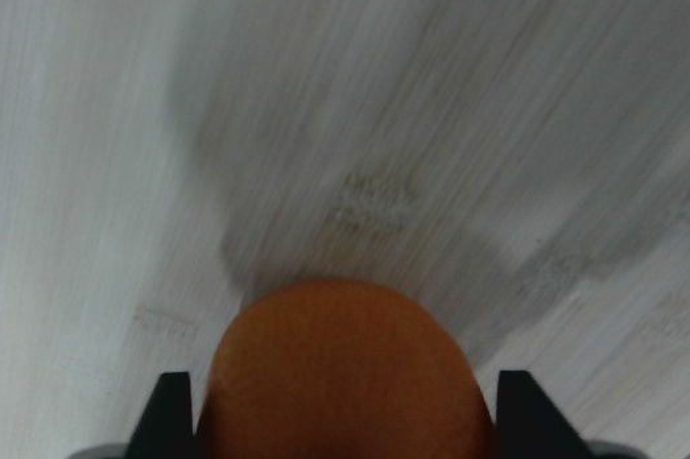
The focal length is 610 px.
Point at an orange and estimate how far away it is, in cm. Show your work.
Location: (341, 393)
Endpoints: (209, 386), (476, 386)
Apparent span = 476 − 209 = 267 px
Real span ≈ 6.0 cm
Depth = focal length × real span / apparent span = 610 × 6.0 / 267 = 13.7 cm
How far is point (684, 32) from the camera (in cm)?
12.4
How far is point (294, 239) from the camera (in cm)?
15.6
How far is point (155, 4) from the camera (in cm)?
12.5
